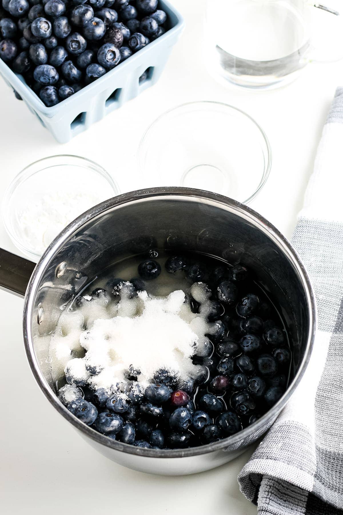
[request] Say the depth of the small glass bowl at column 207, row 151. Answer in millimeters. Roughly is fine. Leave out the unit.
[reply] 645
[request] Judging by the image, how wide do you think the saucepan rim is? Answer in millimeters. Roughly is fine. Leave out the unit.
[reply] 162
[request] Please tell me how long the small glass bowl at column 207, row 151 is. Answer in millimeters. Roughly is fine. Leave out the unit.
[reply] 104
[request] What's the depth to the saucepan rim? Answer in millimeters. Roughly is fine. Leave out the unit.
[reply] 483
